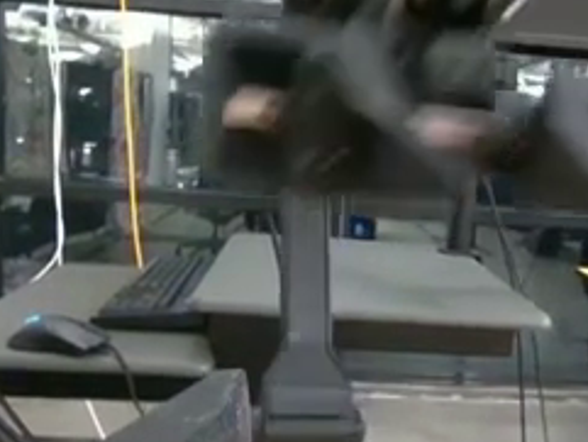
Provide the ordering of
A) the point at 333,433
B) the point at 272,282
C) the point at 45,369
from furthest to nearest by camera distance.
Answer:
the point at 272,282
the point at 45,369
the point at 333,433

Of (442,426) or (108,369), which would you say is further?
(442,426)

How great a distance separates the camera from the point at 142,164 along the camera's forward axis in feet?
11.90

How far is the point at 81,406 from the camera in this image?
103.0cm

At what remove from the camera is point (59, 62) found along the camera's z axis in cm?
360.5

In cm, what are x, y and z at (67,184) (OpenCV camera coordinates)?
(-99.5, -15.8, 365.8)

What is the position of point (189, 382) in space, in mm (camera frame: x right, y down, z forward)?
(-131, 207, 1022)

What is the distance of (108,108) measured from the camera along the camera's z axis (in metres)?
3.63

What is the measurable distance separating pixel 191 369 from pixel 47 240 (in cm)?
282.6

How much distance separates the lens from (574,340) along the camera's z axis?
346.8 cm

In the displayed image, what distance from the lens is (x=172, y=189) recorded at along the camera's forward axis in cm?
362.6

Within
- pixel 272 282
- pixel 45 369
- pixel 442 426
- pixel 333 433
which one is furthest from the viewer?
pixel 442 426

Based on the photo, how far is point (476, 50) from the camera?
32.5 cm

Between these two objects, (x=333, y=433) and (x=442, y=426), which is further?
(x=442, y=426)

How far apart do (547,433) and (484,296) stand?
86.07 inches

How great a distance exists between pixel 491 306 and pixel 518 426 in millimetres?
2308

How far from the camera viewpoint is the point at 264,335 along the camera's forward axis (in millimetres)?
1010

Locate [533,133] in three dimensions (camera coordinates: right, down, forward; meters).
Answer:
(0.095, -0.035, 0.303)

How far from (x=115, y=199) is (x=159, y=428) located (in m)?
3.65

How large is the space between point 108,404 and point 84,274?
0.52 metres

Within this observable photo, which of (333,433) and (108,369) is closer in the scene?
(333,433)

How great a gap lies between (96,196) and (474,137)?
11.398 feet

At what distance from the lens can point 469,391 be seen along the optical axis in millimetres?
3530
